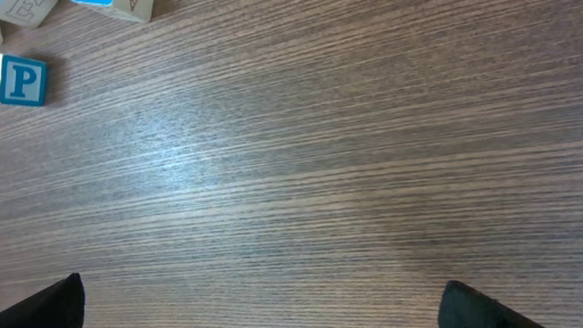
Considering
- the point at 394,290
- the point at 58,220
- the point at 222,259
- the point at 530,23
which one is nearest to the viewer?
the point at 530,23

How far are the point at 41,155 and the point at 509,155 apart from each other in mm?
269

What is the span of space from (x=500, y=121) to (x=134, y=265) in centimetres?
20.7

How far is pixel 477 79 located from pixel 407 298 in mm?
102

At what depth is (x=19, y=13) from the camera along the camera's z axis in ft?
0.691

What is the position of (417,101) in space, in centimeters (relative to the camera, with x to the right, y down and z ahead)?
(5.5, -2.8, 16.9)

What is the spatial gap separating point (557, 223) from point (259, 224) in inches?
5.10

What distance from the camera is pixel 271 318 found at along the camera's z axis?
19.4 cm

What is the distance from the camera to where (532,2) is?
0.507ft

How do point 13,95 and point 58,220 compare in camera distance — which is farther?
point 58,220

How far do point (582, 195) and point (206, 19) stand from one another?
0.188 metres

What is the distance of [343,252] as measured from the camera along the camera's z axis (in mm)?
182

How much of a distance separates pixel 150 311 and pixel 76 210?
3.19 inches

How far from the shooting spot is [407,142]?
0.171m

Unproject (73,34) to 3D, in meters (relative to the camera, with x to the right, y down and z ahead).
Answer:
(-0.138, -0.082, 0.221)

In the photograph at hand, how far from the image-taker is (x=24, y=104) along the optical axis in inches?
8.60

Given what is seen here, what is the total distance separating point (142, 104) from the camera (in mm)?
209

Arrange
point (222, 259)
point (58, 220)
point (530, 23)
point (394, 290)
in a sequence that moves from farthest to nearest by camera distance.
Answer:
point (58, 220) → point (222, 259) → point (394, 290) → point (530, 23)

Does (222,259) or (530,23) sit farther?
(222,259)

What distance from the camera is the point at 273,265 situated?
0.630ft

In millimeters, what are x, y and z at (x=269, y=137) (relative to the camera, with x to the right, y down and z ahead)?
(-12, -14, 189)

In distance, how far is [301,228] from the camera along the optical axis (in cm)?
18.7
